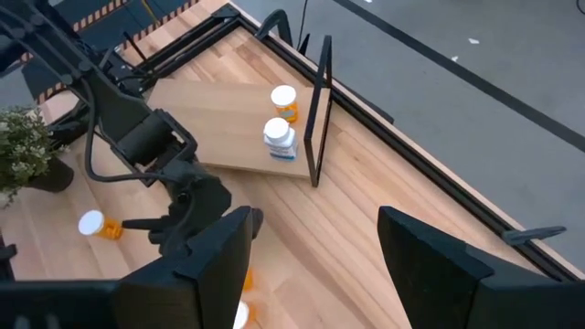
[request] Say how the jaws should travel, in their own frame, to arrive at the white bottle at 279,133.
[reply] Left by 0.028 metres, down by 0.065 metres, forward by 0.371 metres.
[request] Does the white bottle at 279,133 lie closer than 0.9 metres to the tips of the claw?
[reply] Yes.
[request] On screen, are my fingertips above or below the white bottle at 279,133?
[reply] Below.
